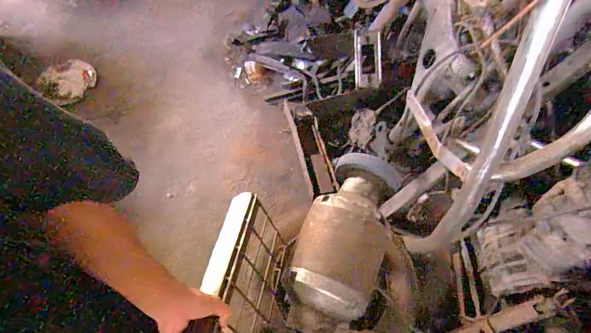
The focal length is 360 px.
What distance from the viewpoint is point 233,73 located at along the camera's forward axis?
1648mm

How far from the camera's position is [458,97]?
40.68 inches

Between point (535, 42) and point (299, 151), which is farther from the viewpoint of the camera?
point (299, 151)

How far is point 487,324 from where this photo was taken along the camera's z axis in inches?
39.54

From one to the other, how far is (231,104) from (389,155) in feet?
2.236

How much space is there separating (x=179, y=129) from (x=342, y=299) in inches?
43.73

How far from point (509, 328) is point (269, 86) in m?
1.215

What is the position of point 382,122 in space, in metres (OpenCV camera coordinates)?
(0.284, -0.142, 1.190)

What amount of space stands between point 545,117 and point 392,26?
2.071 feet

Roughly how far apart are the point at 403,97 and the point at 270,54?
0.657m

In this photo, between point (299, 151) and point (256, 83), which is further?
point (256, 83)

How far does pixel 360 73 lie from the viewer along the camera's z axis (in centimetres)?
129.4

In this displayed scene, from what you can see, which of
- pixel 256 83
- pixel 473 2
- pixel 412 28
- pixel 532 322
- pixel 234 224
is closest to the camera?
pixel 234 224

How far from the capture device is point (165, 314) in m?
0.456

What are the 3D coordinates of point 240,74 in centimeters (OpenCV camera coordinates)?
(-24.8, -41.1, 163.0)

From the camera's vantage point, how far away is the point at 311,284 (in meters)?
0.590

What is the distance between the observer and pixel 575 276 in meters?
0.900

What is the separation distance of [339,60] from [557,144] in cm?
82.6

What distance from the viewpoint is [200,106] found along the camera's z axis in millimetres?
1479

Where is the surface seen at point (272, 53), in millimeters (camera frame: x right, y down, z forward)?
(-98, -485, 1561)

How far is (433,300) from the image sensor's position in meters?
1.099

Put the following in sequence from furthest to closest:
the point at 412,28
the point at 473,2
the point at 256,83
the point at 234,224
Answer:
1. the point at 256,83
2. the point at 412,28
3. the point at 473,2
4. the point at 234,224

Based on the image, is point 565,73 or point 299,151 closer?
point 565,73
